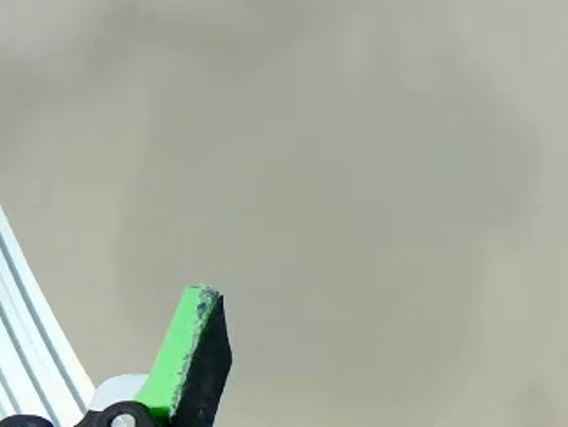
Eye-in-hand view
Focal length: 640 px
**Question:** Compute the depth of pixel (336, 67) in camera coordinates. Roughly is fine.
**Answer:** The distance between the lens and pixel (336, 67) is 0.40m.

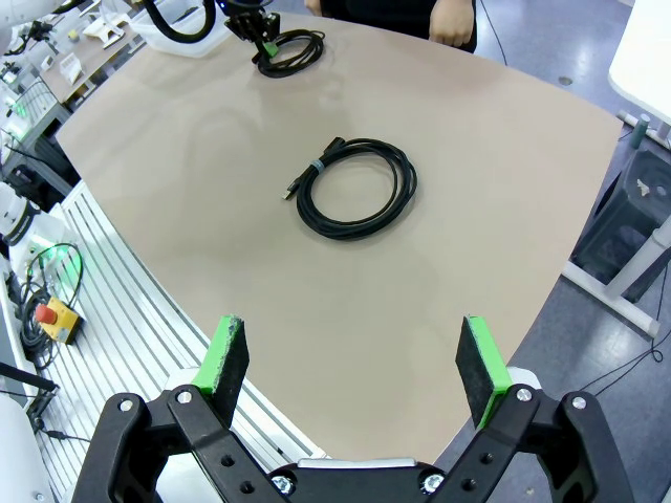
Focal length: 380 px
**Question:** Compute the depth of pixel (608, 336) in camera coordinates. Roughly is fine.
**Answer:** The distance between the lens and pixel (608, 336) is 1.06m.

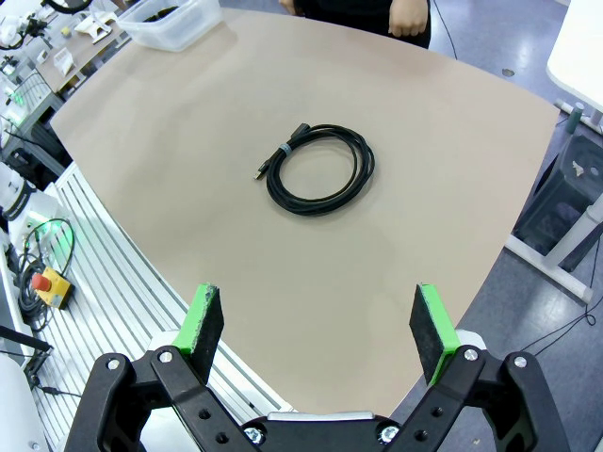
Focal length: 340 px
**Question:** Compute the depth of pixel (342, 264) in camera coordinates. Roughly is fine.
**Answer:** The distance between the lens and pixel (342, 264) is 0.41m.

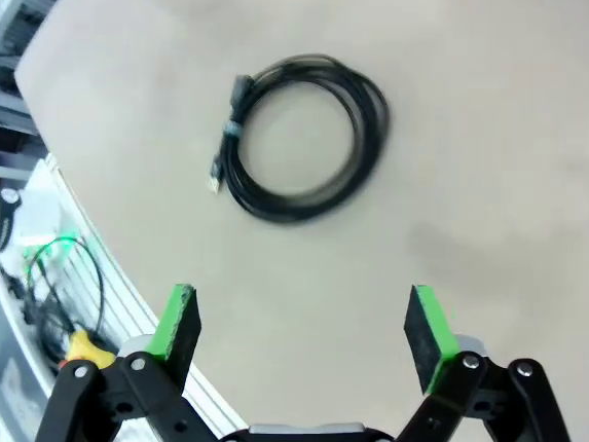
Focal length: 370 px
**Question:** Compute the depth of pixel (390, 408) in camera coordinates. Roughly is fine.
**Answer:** The distance between the lens and pixel (390, 408) is 0.29m.

